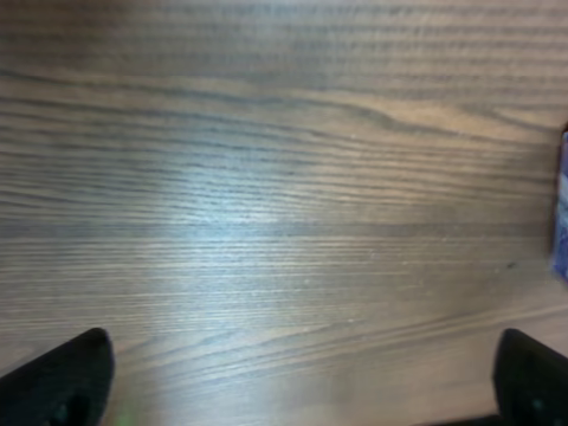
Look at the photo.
Question: What's the z-distance of the spot at pixel (116, 156) from the camera?
A. 167 mm B. 92 mm C. 50 mm D. 303 mm
Answer: A. 167 mm

Question: What's the z-distance of the spot at pixel (120, 84) from the camera?
A. 149 mm B. 220 mm
Answer: A. 149 mm

Question: What's the z-distance of the spot at pixel (204, 263) from the camera?
A. 213 mm B. 121 mm
Answer: A. 213 mm

Question: What's the z-distance of the spot at pixel (417, 24) from the camera?
A. 155 mm B. 332 mm C. 34 mm D. 72 mm
Answer: A. 155 mm

Question: What's the z-distance of the spot at pixel (533, 259) from the camera?
A. 272 mm B. 139 mm
Answer: A. 272 mm

Question: What's the z-distance of the spot at pixel (431, 206) from the camera?
A. 219 mm B. 316 mm
Answer: A. 219 mm

Question: Taking depth into account, what's the distance between the spot at pixel (439, 113) and the spot at pixel (120, 84)?
A. 142 mm B. 16 mm C. 33 mm D. 68 mm
Answer: A. 142 mm

